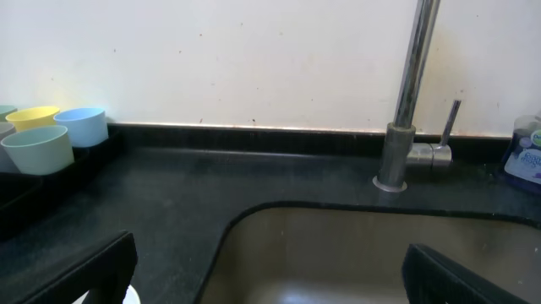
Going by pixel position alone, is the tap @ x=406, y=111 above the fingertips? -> Yes
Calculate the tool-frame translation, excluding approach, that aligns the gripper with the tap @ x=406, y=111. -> Right by 17.3 centimeters and down by 4.3 centimeters
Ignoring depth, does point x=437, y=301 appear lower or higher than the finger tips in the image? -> Lower
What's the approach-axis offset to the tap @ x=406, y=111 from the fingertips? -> 27.6 centimeters
